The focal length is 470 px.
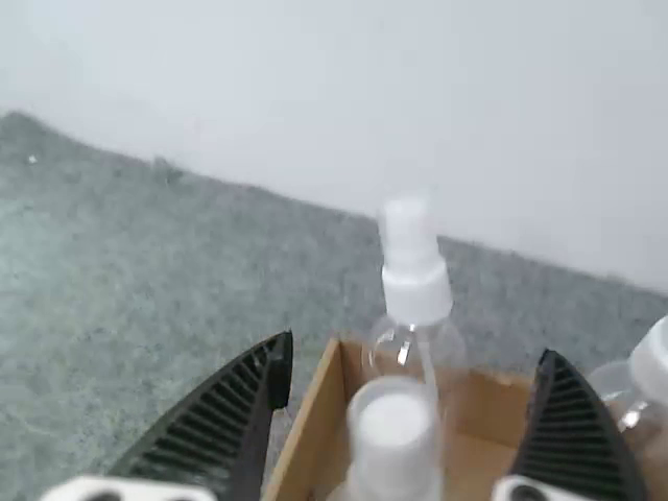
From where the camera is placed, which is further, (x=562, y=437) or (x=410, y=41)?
(x=410, y=41)

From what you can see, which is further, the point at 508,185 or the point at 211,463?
the point at 508,185

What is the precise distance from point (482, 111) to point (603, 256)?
6.75 inches

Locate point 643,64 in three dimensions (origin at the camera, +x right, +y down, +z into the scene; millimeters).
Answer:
(204, -127, 320)

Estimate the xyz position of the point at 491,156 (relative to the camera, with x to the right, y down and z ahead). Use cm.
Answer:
(12.8, -8.2, 40.6)

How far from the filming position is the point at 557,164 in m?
0.388

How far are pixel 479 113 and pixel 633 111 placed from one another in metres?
0.109

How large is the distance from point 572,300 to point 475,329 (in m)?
0.099

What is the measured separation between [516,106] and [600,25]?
0.078 meters

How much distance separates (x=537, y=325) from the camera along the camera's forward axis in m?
0.401

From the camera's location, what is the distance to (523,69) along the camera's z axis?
0.353m

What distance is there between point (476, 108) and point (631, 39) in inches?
4.45

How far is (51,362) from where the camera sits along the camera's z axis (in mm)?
381

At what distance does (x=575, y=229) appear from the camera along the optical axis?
416mm

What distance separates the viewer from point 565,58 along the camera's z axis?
0.338m

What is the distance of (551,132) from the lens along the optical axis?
375 mm

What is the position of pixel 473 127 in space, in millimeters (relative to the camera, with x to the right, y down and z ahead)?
(110, -104, 398)

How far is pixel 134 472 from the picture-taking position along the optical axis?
0.080 m

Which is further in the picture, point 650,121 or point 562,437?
point 650,121

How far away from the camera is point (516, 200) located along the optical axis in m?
0.422

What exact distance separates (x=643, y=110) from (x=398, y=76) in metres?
0.184
